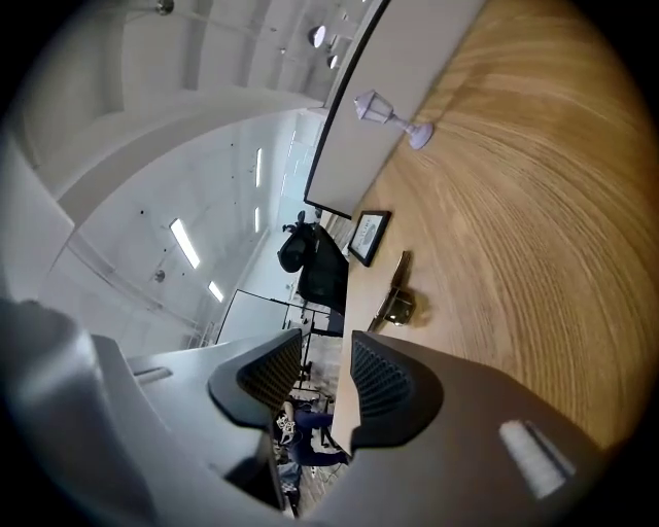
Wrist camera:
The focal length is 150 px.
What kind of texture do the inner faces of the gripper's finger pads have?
They are covered in a raised, repeating bumpy pattern.
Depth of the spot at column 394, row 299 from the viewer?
23.6 centimetres
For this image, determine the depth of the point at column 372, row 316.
31.1 centimetres
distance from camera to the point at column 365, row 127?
42.9 centimetres
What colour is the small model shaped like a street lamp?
The small street lamp model is a pale lavender colour.
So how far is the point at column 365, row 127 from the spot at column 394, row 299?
54.2 centimetres
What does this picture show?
It is a tilted fisheye view of an office-like room, with a gripper over a desk that holds a small lamp-shaped model, a framed item and a small dark, shiny object.
